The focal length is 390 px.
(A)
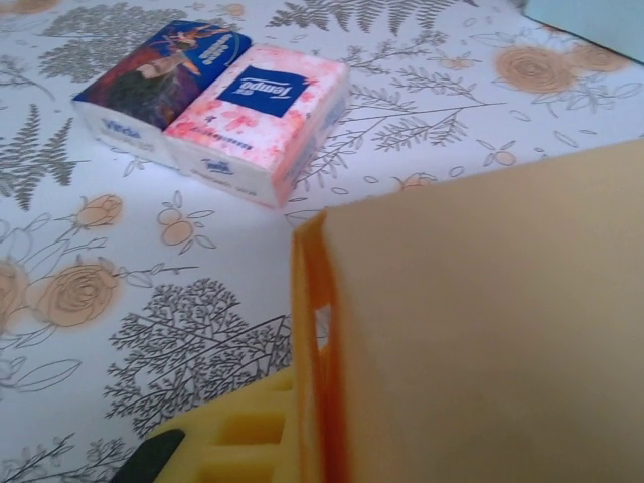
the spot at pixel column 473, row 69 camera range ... 221 millimetres
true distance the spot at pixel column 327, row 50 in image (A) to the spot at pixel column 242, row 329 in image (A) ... 177 millimetres
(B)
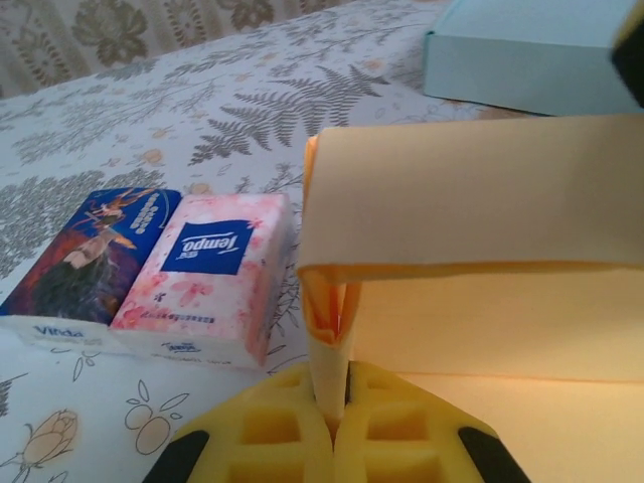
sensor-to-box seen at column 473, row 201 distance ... 57 millimetres
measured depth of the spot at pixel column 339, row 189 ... 62 millimetres
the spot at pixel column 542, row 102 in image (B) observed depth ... 237 millimetres
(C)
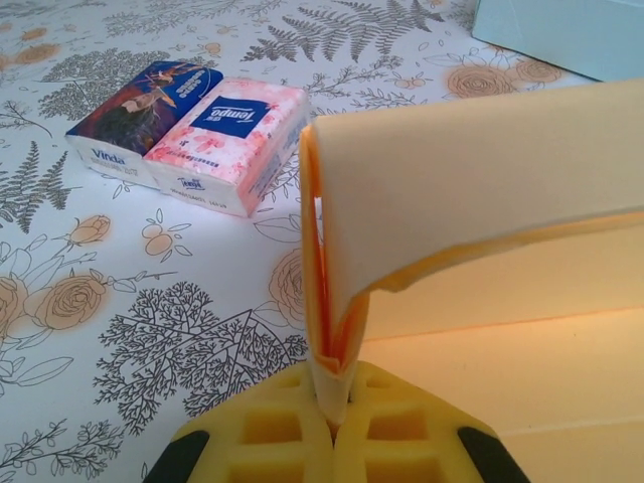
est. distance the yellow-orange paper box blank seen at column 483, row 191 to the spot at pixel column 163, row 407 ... 134 millimetres
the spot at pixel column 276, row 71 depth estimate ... 268 millimetres
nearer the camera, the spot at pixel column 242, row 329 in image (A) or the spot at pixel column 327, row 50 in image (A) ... the spot at pixel column 242, row 329 in image (A)
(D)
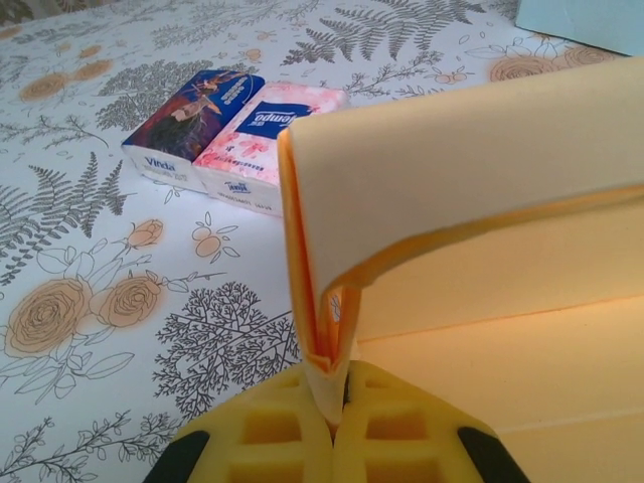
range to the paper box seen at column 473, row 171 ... 61 millimetres
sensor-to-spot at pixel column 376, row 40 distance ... 286 millimetres
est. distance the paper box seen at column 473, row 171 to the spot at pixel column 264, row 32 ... 315 millimetres
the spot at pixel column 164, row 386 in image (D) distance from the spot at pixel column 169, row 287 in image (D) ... 47 millimetres
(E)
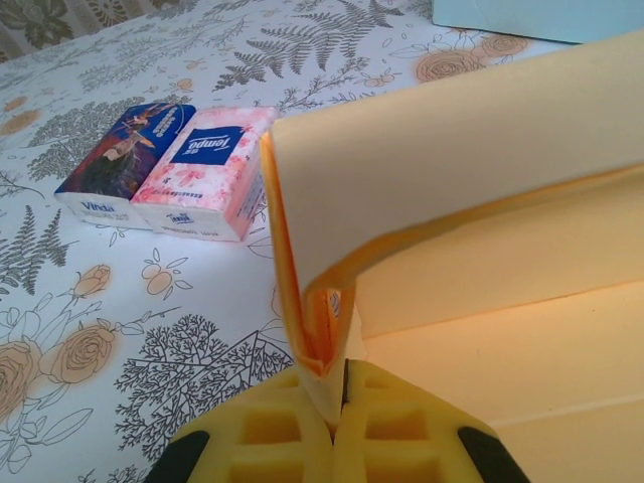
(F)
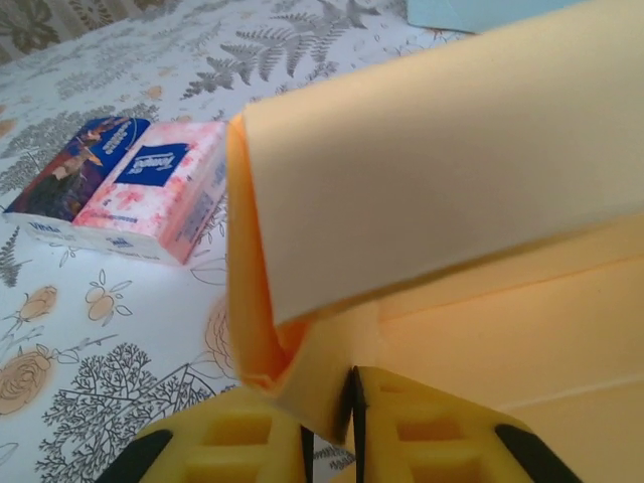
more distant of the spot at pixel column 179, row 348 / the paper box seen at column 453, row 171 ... the spot at pixel column 179, row 348
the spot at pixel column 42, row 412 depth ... 156 millimetres
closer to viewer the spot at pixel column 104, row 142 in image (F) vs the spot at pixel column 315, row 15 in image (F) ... the spot at pixel column 104, row 142 in image (F)
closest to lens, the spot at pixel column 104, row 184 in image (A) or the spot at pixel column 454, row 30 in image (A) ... the spot at pixel column 104, row 184 in image (A)
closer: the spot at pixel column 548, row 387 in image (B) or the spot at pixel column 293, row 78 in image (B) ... the spot at pixel column 548, row 387 in image (B)
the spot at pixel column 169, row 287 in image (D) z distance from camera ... 182 millimetres
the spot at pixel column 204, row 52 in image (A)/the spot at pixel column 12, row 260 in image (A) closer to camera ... the spot at pixel column 12, row 260 in image (A)
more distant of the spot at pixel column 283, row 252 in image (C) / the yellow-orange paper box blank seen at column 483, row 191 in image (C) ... the spot at pixel column 283, row 252 in image (C)
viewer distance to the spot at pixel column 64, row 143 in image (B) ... 285 millimetres
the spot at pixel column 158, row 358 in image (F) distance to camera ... 158 millimetres
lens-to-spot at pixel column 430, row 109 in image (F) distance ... 59 millimetres
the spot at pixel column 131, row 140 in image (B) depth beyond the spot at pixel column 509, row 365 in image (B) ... 149 millimetres
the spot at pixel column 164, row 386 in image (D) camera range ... 153 millimetres
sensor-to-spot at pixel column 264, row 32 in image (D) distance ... 321 millimetres
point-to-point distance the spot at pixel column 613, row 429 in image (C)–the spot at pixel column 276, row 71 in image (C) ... 260 millimetres
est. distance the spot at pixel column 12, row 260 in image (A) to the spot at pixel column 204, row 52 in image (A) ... 123 millimetres
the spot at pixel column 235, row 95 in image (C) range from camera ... 203 millimetres
